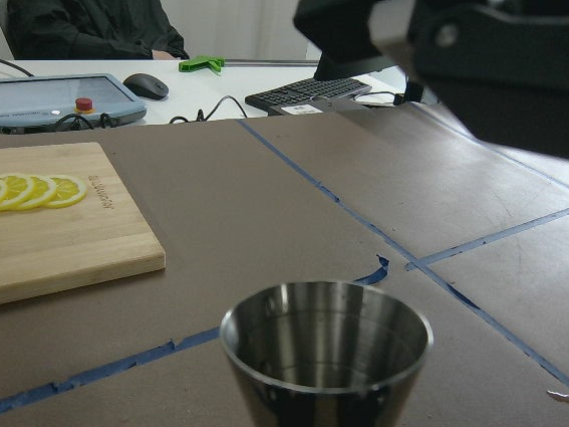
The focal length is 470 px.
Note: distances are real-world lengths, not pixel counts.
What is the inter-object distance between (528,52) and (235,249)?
1.290ft

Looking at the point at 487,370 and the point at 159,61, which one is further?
the point at 159,61

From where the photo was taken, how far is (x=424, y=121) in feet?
2.975

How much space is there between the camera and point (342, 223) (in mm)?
529

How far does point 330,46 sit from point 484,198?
581 mm

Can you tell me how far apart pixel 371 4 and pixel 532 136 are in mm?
50

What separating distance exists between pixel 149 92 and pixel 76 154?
0.571 m

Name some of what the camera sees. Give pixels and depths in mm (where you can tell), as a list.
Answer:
- cutting board [41,234]: 396 mm
- jigger [327,356]

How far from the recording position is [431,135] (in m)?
0.844

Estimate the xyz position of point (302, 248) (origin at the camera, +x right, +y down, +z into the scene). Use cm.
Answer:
(1.8, 3.6, 47.3)

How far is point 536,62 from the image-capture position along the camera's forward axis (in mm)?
74

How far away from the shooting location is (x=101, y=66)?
1.187 meters

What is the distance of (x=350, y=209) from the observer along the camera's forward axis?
559 mm

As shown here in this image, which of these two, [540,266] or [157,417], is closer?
[157,417]

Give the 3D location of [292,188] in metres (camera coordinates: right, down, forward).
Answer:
(0.010, -0.031, 0.583)

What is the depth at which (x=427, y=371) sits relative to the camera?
0.358 m

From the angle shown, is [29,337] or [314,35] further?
[29,337]

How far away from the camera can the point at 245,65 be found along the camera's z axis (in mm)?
1424
